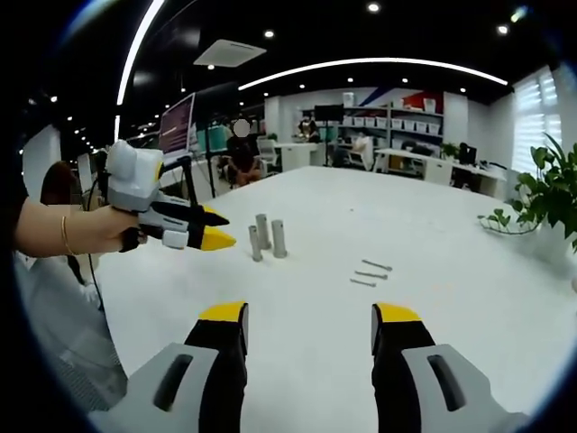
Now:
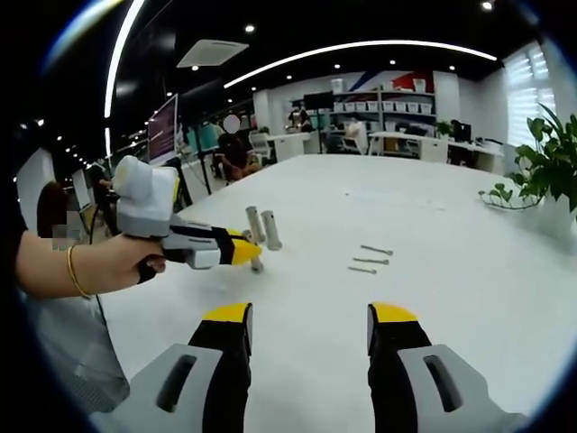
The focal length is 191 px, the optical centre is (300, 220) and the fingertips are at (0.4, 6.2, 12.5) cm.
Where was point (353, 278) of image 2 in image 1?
[354, 290]
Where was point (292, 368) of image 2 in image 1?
[290, 372]
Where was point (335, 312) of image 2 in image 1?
[335, 320]
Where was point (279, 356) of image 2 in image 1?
[278, 360]
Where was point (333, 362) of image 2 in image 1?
[332, 368]
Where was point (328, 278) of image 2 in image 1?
[330, 288]
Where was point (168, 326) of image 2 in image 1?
[164, 323]
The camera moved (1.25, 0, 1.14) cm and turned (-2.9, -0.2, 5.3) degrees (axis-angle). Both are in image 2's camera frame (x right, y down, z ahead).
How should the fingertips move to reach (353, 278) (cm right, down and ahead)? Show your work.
Match in image 1: (354, 290)
Lens distortion: small
Corrected for the turn = (354, 290) rotated by (2.9, 0.2, -5.3) degrees = (360, 274)
Disparity in x = 360 - 353 = 7 px, too small to triangulate
Depth ≈ 23.8 cm
Right of the camera ≈ 7.1 cm
Down from the camera ≈ 7.8 cm
Offset = (right, down, depth) - fingertips = (7.1, 7.8, 23.8) - (0.4, 6.2, 12.5) = (6.7, 1.6, 11.3) cm
Between the fingers? no
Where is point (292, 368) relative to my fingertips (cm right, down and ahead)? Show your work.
Match in image 1: (290, 372)
Lens distortion: too large to triangulate
Depth ≈ 14.0 cm
Right of the camera ≈ -0.7 cm
Down from the camera ≈ 14.0 cm
Offset = (right, down, depth) - fingertips = (-0.7, 14.0, 14.0) - (0.4, 6.2, 12.5) = (-1.1, 7.8, 1.5) cm
Between the fingers? no
